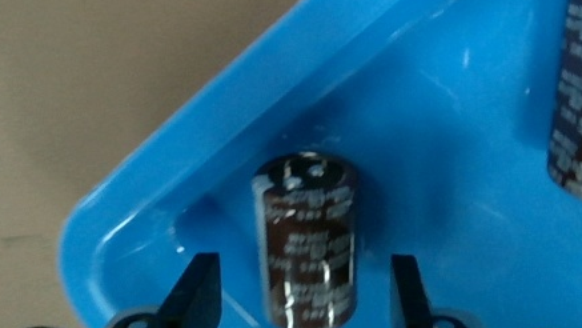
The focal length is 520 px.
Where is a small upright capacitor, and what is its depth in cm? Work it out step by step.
Position in the image: (305, 244)
Edges: (259, 244), (354, 244)
Size in pixels = 354 - 259 = 95 px
True size ≈ 2.6 cm
Depth = focal length · true size / size in pixels = 520 · 2.6 / 95 = 14.2 cm
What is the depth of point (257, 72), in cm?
12.1
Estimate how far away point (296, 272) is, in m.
0.137
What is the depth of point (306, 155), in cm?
15.0
